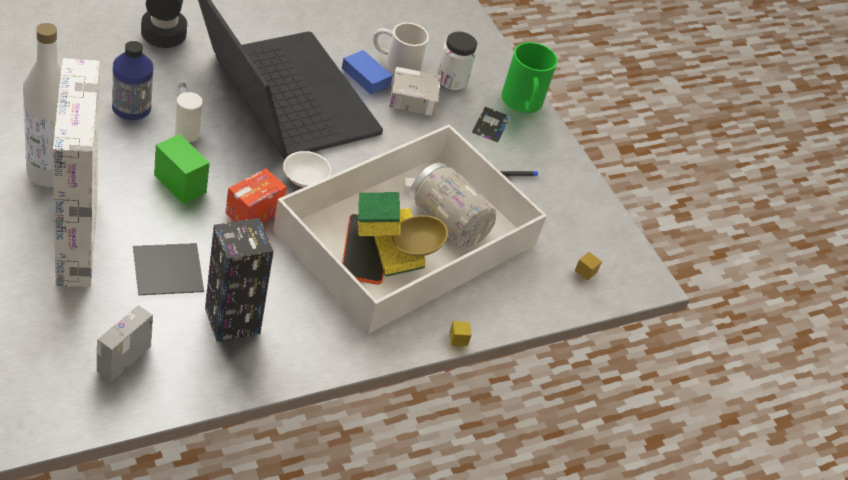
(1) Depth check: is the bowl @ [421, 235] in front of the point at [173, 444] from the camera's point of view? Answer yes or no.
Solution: Yes
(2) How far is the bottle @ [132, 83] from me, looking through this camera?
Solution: Roughly 2.25 m
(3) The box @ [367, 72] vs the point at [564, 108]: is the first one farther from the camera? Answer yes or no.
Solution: No
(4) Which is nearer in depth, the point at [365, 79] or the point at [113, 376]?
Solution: The point at [113, 376]
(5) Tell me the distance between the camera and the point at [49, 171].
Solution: Roughly 2.14 m
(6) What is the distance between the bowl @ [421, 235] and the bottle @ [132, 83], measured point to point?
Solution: Roughly 0.57 m
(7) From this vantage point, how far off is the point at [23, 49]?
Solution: Roughly 2.38 m
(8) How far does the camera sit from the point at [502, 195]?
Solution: Roughly 2.30 m
